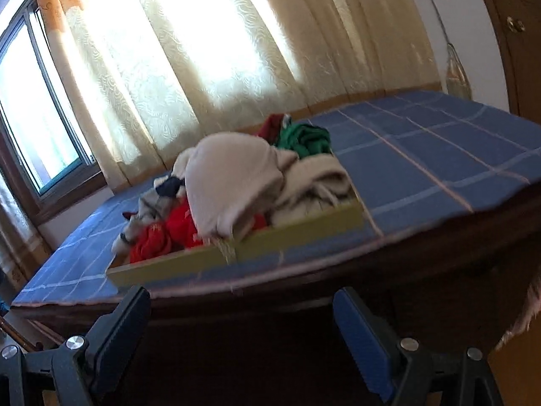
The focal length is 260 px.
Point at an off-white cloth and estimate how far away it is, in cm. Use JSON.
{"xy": [234, 180], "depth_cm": 23.4}
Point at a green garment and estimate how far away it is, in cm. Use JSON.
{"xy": [306, 140], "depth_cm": 31.9}
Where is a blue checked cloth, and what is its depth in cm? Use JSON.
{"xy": [424, 159], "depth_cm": 26.9}
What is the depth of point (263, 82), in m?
0.635
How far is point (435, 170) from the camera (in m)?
0.238
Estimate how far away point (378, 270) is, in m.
0.202
